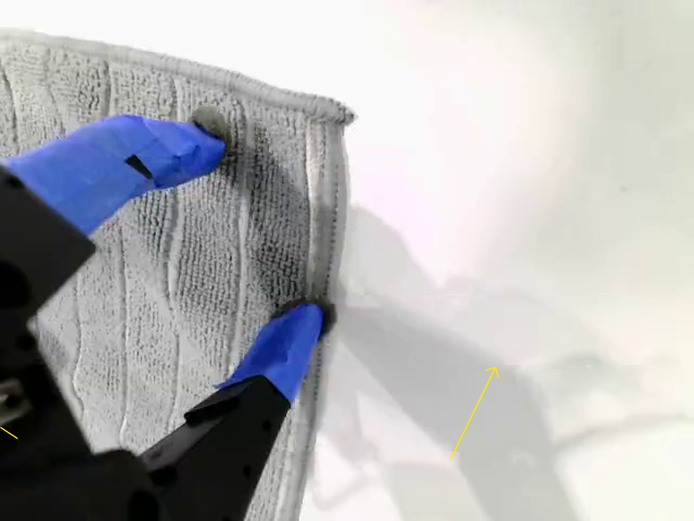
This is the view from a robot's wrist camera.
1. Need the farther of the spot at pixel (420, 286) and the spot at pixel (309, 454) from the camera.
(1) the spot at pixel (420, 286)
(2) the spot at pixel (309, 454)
(2)
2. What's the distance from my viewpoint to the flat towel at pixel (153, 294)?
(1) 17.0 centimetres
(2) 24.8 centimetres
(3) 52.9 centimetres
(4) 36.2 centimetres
(1)
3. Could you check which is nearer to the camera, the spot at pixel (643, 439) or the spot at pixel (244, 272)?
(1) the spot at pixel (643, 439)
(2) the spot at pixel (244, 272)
(1)
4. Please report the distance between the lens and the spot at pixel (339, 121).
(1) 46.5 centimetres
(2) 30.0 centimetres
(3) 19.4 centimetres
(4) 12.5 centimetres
(4)
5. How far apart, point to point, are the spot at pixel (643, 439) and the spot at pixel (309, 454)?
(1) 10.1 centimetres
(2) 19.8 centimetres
(1)
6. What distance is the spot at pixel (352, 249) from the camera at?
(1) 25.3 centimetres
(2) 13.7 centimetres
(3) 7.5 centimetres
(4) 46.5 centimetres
(2)
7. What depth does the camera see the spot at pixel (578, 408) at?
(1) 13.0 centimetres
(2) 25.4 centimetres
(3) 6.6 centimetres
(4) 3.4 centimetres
(1)
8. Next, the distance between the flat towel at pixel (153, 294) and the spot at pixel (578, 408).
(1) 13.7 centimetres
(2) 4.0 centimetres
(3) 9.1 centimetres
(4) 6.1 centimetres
(1)
